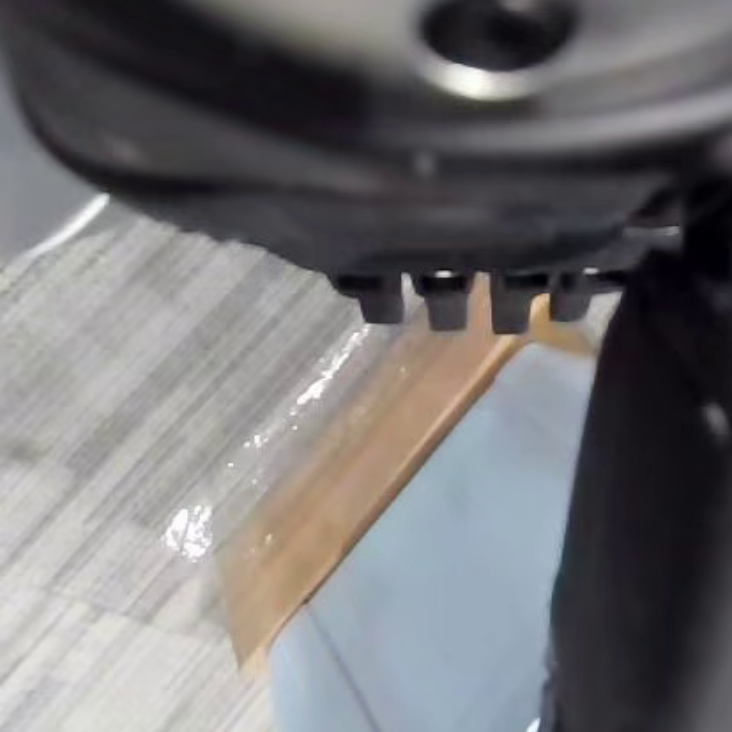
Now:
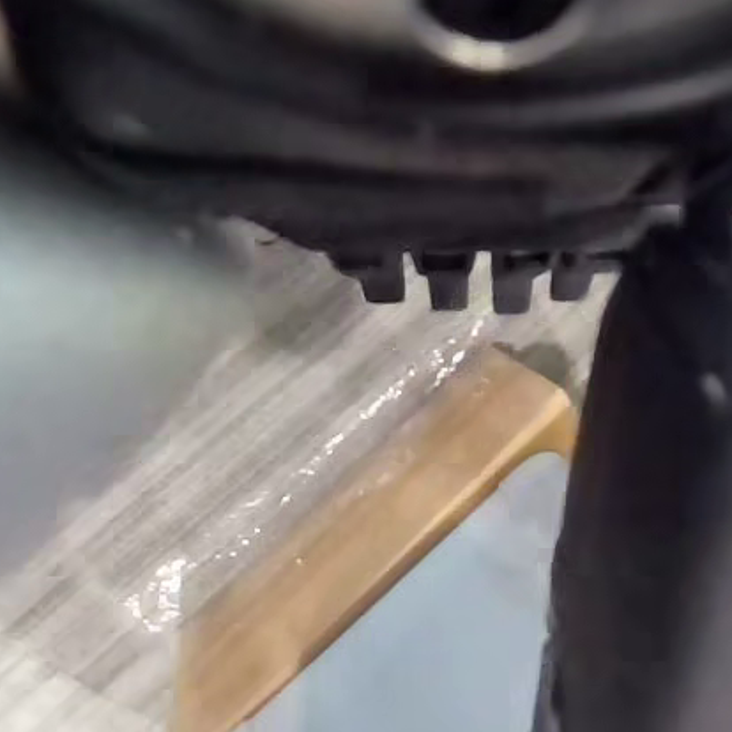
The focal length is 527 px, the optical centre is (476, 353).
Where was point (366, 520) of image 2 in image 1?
[379, 429]
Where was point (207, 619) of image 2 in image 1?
[242, 539]
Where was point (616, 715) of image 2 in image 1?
on the gripper
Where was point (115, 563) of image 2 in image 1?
[145, 503]
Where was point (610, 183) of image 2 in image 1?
on the gripper
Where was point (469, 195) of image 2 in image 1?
on the gripper
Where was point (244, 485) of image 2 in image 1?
[255, 417]
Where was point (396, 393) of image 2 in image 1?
hidden
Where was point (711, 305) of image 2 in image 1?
on the gripper
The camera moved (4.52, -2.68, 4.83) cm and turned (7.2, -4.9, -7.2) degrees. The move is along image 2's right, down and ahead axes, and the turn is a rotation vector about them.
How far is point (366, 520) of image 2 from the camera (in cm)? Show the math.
In image 1: (379, 429)
Lens distortion: small
Without the rotation = (379, 429) rotated by (-7.2, 4.9, 7.2) degrees = (410, 486)
Shift in x = 410 - 366 = 44 px
Pixels from centre = 410 - 476 = -66 px
Depth = (focal length * move right - pixels from centre * move ahead) / shift = (527 * 4.52 - (-66) * 4.83) / 44 = (2382.04 - (-318.78)) / 44 = 2700.82 / 44 = 61.4 cm
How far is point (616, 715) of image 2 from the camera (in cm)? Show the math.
In image 1: it moves with the camera, so can't triangulate
Estimated depth ~ 6.6 cm
